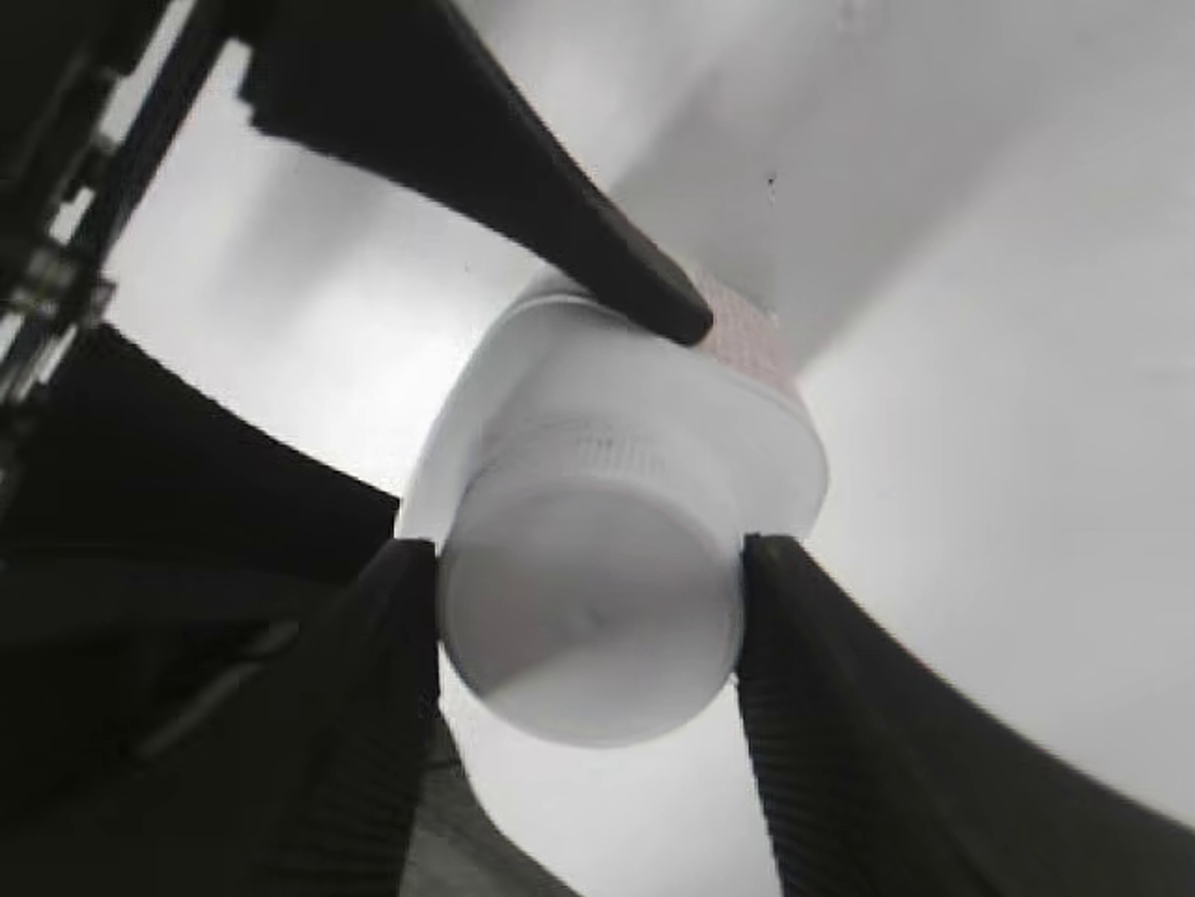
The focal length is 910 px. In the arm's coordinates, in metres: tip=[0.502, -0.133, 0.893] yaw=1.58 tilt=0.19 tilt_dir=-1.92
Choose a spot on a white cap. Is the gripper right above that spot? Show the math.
White cap: at (583, 654)
Where the gripper would land: (593, 607)
Gap right in the picture ~ 0.001 m
Gap up in the picture ~ -0.001 m
Picture right, in the arm's axes = (cos(yaw), sin(yaw)) = (cos(1.58), sin(1.58)) = (-0.009, 1.000)
Picture up, in the arm's axes = (-sin(yaw), cos(yaw)) = (-1.000, -0.009)
Move = gap right * picture right + gap up * picture up = 0.001 * (-0.009, 1.000) + (-0.001) * (-1.000, -0.009) = (0.001, 0.001) m
Target = tip + move = (0.502, -0.133) + (0.001, 0.001) = (0.503, -0.132) m
Distance to move = sqrt(0.001**2 + 0.001**2) = 0.001 m
Lined up (within 0.02 m)? 0.001 < 0.02, so yes
